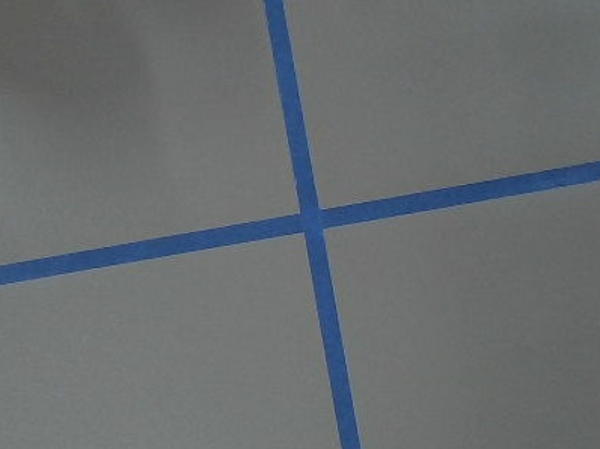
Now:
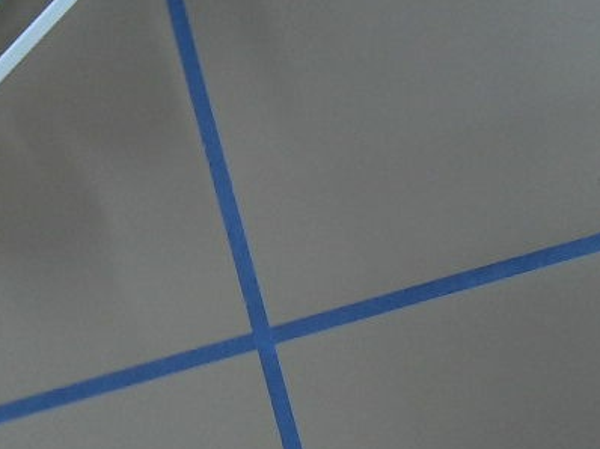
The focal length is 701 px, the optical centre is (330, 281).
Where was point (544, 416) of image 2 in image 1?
out of view
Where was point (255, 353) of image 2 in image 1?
[301, 235]
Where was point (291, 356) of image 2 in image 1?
[340, 242]
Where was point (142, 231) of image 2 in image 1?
[190, 92]
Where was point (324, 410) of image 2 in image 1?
[369, 304]
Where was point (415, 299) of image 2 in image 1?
[478, 195]
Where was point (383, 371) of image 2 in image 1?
[435, 269]
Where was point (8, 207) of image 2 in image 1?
[45, 50]
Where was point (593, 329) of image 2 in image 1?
out of view
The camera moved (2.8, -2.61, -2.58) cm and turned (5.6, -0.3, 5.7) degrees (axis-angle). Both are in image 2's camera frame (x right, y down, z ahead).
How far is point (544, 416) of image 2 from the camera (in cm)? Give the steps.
Same point in image 1: out of view, so can't triangulate
Depth by eye ≈ 38.6 cm
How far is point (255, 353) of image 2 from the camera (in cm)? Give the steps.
Same point in image 1: (301, 235)
Lens distortion: small
With the camera's turn undone = (301, 235) rotated by (-5.6, 0.3, -5.7) degrees = (304, 306)
Parallax in x = 304 - 255 = 49 px
Pixels from centre = 304 - 330 = -26 px
Depth = (focal length · move right - pixels from centre · move ahead) / parallax = (701 · 2.8 - (-26) · (-2.58)) / 49 = (1962.8 - 67.08) / 49 = 1895.72 / 49 = 38.7 cm
